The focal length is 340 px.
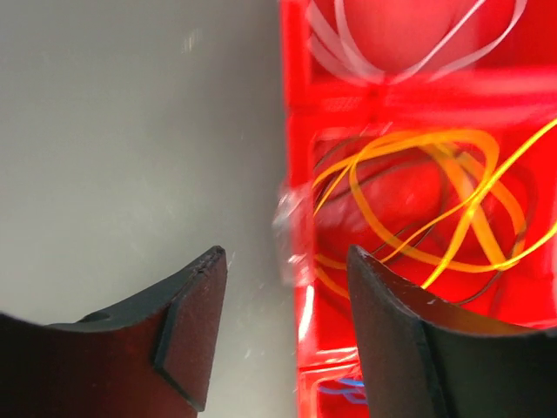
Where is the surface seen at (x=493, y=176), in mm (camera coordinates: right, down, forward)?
(143, -23, 230)

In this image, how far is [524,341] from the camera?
0.135ft

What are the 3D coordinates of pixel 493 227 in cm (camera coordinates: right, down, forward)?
(14.8, 1.3, 23.8)

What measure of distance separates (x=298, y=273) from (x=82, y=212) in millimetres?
145

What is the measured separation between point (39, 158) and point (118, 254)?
7.3cm

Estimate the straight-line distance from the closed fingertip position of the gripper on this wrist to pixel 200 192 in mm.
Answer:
89

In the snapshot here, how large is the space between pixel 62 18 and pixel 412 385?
0.228 metres

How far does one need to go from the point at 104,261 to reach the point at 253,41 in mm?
166

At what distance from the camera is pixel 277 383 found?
26.3cm

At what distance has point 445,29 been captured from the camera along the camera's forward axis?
0.203 meters

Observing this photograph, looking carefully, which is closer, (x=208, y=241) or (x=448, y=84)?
(x=448, y=84)

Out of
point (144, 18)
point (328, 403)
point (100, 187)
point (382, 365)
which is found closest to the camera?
point (382, 365)

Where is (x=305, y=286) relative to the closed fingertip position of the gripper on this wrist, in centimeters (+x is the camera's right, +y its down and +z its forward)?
(0.9, 1.6, 0.6)

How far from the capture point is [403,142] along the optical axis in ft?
0.711

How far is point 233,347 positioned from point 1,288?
0.157 meters

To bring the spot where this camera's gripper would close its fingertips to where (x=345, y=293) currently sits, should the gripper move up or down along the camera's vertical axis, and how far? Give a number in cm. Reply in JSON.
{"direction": "down", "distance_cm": 3.8}

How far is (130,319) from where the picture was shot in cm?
7.0

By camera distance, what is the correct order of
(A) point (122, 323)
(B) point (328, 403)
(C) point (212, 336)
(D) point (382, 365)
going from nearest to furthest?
(A) point (122, 323), (D) point (382, 365), (C) point (212, 336), (B) point (328, 403)

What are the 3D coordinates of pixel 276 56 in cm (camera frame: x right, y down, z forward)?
(-0.4, -8.9, 19.7)

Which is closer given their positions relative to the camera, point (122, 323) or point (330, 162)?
point (122, 323)

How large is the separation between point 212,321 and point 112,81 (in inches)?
5.92

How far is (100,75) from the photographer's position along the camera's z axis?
7.45 inches

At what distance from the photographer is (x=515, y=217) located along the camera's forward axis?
222 millimetres

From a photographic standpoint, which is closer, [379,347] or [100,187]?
[379,347]

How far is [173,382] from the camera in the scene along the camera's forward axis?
81mm

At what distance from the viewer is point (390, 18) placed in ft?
0.648

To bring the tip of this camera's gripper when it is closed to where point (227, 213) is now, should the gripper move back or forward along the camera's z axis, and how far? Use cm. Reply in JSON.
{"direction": "forward", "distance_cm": 7.2}
